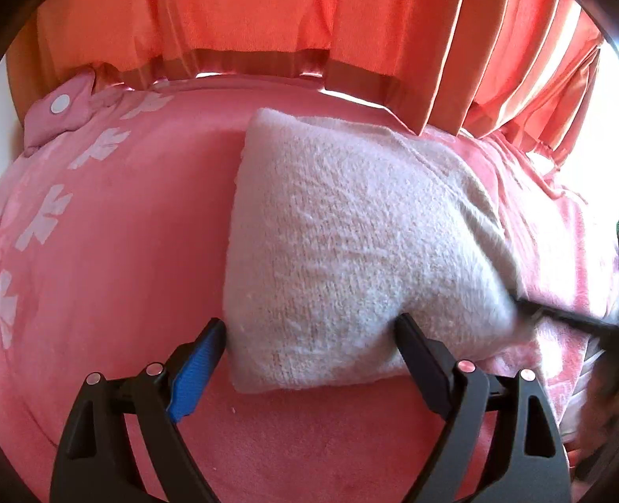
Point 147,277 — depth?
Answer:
15.5 cm
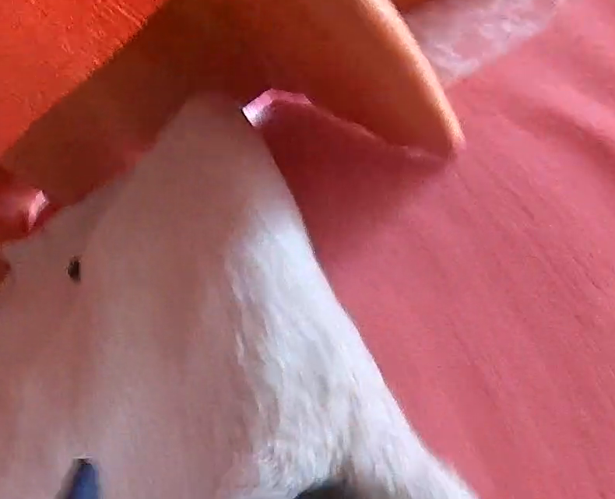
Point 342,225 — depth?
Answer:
18.2 cm
